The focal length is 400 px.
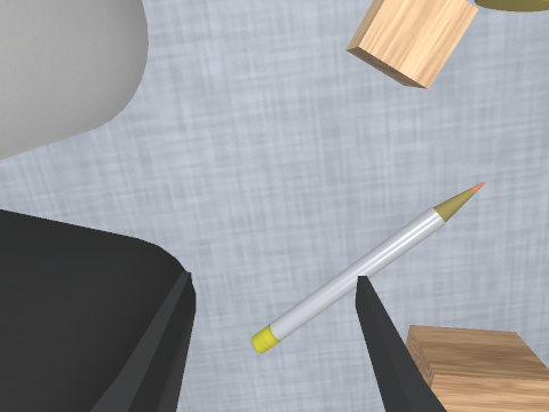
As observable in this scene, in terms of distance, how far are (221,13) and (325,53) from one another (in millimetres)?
35

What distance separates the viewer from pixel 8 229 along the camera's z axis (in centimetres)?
13.5

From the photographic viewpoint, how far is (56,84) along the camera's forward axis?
8.1 cm

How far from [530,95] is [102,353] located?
149mm

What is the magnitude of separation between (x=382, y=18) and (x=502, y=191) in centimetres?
7.9

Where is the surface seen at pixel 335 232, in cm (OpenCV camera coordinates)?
(2.3, 1.0, 14.8)

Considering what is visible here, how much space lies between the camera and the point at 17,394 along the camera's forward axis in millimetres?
79

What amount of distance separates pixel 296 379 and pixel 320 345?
0.02 metres

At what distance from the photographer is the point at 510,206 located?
143 mm

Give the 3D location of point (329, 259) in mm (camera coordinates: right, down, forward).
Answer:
(21, 20, 151)

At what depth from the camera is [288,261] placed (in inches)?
5.98

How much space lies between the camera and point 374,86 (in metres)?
0.13

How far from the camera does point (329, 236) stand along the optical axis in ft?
0.49

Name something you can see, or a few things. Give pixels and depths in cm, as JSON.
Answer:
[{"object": "block", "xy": [482, 370], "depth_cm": 13.8}, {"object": "pen", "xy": [360, 267], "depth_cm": 14.5}, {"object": "cube", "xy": [411, 37], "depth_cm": 10.5}]

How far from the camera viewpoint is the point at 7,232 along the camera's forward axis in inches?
5.23
